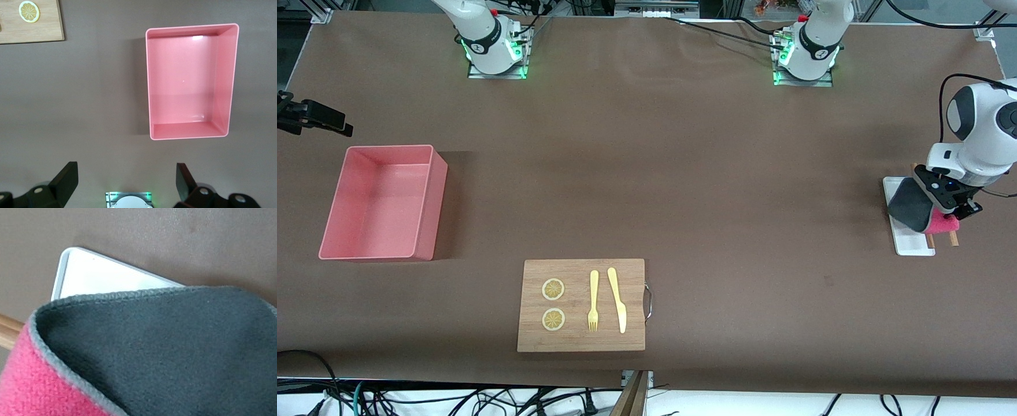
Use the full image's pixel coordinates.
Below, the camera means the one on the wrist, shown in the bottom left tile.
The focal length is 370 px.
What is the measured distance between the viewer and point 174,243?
0.830 ft

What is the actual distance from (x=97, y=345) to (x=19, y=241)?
152 millimetres

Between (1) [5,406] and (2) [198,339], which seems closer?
(1) [5,406]

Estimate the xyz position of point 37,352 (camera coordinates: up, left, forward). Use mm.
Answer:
(-16, 40, 147)

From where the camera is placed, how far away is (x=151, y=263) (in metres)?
0.26

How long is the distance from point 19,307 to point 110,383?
169mm

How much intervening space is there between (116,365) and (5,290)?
0.17m

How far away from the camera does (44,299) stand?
0.957ft

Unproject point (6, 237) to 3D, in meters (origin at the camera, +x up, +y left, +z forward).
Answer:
(0.056, 0.100, 0.286)

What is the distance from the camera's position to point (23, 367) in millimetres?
149

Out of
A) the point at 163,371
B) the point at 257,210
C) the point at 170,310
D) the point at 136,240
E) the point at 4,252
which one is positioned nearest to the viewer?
the point at 163,371

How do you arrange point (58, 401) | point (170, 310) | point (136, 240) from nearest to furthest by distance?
point (58, 401) < point (170, 310) < point (136, 240)

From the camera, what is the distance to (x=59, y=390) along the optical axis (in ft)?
0.48

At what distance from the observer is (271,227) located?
233 millimetres

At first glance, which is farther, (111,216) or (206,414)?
(111,216)

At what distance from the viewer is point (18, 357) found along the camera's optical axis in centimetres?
15.1

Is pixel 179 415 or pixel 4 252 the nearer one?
pixel 179 415

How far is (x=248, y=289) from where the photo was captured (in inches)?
9.73

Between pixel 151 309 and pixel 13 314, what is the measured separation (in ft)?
0.51

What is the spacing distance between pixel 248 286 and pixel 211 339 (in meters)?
0.08

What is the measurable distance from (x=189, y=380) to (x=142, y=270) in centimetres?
11.5

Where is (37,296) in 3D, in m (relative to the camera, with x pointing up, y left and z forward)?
(0.012, 0.079, 0.293)

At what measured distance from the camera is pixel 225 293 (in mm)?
215
